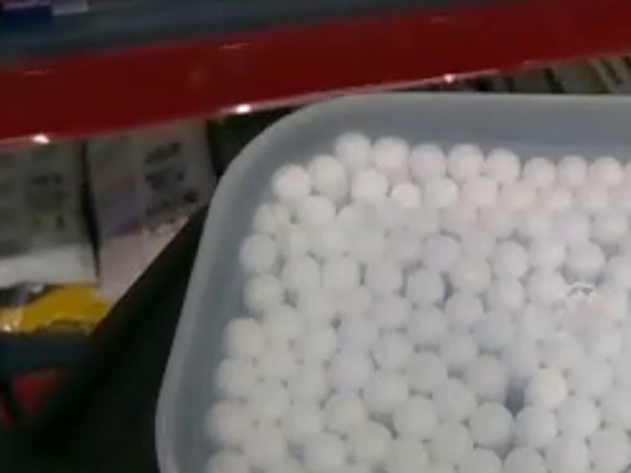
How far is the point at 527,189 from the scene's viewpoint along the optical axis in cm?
9.1

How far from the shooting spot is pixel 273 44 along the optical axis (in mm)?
404

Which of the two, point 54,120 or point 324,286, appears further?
point 54,120

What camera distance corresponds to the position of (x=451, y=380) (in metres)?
0.081

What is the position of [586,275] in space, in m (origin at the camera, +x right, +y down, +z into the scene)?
(0.028, 0.004, 0.084)

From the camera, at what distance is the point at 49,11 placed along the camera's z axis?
15.74 inches

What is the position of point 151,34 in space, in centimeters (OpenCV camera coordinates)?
(-7.1, -9.1, 40.0)

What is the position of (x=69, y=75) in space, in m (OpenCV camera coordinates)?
(-0.105, -0.071, 0.398)

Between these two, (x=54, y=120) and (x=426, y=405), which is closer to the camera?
(x=426, y=405)

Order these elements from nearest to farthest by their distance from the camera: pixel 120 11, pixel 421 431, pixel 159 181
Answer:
pixel 421 431 → pixel 120 11 → pixel 159 181

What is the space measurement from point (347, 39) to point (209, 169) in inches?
13.99

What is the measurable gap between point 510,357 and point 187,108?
352 millimetres

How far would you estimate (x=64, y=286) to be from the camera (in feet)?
2.548

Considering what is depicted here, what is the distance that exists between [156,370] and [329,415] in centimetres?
2.0

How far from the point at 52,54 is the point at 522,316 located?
35.0 centimetres

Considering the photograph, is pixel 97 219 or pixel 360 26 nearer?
pixel 360 26

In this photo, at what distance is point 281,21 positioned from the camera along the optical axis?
404 mm

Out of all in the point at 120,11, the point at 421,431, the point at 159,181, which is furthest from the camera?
the point at 159,181

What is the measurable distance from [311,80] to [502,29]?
10.0cm

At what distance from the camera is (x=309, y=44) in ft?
1.335

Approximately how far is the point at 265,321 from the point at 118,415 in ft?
0.055

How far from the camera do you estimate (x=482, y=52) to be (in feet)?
1.389

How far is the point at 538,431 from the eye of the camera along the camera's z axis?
7.6cm
